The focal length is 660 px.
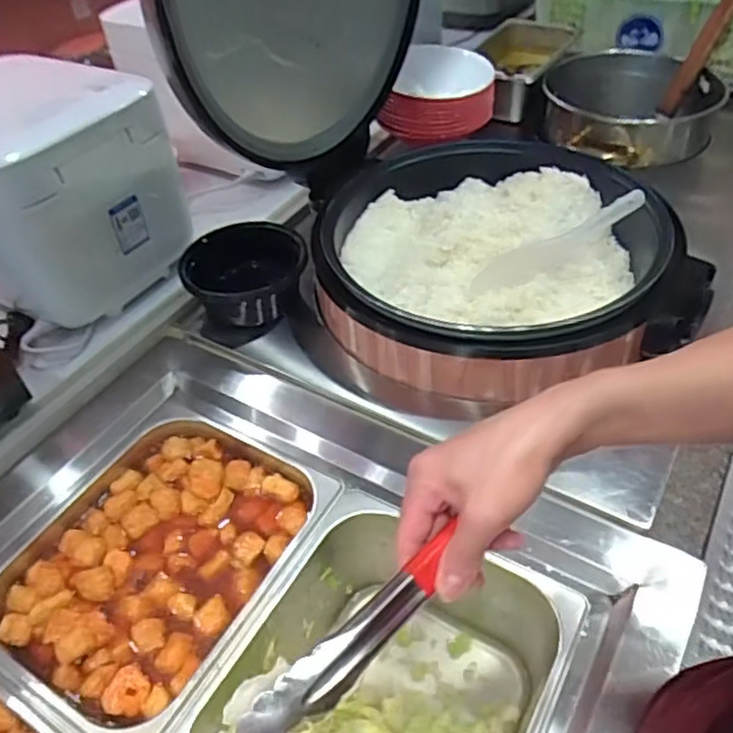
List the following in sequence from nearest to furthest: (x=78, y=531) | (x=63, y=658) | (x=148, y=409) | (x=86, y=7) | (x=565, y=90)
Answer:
(x=63, y=658) < (x=78, y=531) < (x=148, y=409) < (x=565, y=90) < (x=86, y=7)

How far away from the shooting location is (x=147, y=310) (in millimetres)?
896

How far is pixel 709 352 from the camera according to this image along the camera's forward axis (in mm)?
397

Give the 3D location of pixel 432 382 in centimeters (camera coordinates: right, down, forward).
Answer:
(7.4, 1.8, 74.7)

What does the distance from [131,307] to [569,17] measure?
1.094 meters

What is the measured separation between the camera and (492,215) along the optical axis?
0.950 m

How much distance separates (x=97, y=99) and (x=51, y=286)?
23.7 centimetres

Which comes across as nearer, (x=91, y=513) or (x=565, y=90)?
(x=91, y=513)

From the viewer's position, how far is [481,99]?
1063 mm

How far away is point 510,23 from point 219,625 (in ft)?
4.331

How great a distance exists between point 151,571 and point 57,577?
9.8cm

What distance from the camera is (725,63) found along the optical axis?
1261mm

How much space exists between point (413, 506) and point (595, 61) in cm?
114.6

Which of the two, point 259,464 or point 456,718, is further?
point 259,464

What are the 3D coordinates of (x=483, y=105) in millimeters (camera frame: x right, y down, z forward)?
(189, -423, 1071)

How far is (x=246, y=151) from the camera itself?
82.2cm

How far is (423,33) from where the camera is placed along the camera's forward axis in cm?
154.3

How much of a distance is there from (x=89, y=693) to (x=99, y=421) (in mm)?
316

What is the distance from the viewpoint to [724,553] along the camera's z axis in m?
1.451

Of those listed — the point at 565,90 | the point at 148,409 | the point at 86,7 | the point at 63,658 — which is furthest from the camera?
the point at 86,7

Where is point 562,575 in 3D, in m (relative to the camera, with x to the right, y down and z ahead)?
(0.185, 0.197, 0.621)

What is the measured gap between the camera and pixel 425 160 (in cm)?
99.1

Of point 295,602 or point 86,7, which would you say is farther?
point 86,7
